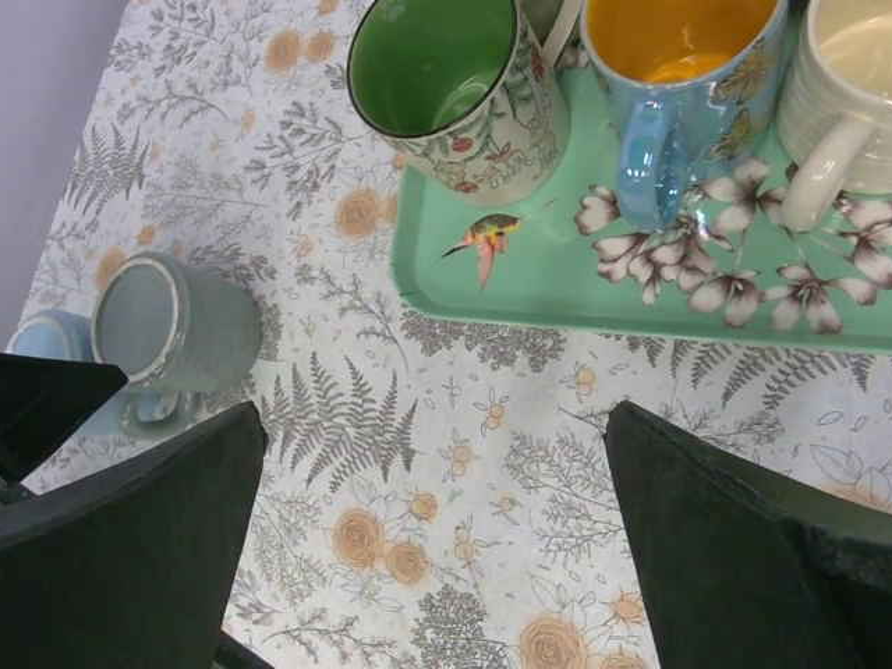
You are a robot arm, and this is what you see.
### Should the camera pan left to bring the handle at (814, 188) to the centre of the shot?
no

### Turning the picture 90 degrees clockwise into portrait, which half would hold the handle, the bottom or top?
bottom

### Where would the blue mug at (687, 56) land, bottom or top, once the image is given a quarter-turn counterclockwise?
top

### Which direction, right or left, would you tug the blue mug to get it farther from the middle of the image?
right

